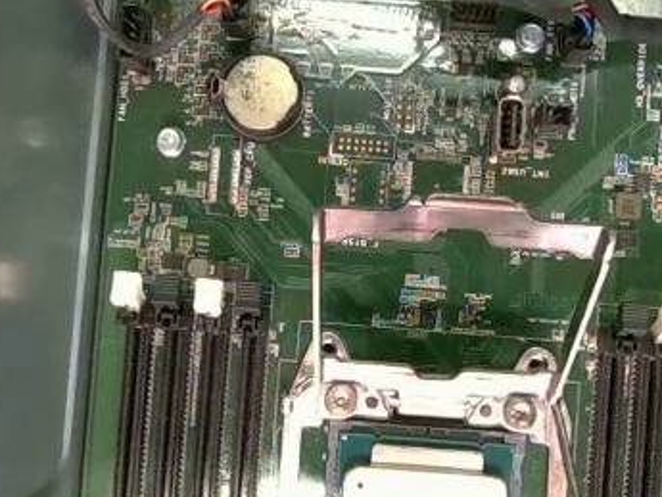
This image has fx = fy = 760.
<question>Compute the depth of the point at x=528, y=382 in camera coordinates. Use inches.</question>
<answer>Approx. 8 in.</answer>
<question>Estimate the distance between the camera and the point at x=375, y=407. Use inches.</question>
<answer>Approx. 8 in.</answer>
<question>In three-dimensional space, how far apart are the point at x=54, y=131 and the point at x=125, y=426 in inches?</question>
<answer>Approx. 3 in.</answer>
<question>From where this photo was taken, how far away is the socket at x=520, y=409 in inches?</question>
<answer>Approx. 8 in.</answer>
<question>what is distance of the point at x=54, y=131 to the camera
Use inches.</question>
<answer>Approx. 7 in.</answer>
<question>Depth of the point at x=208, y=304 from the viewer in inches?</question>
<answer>Approx. 7 in.</answer>
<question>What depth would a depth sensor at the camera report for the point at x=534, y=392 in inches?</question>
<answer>Approx. 8 in.</answer>
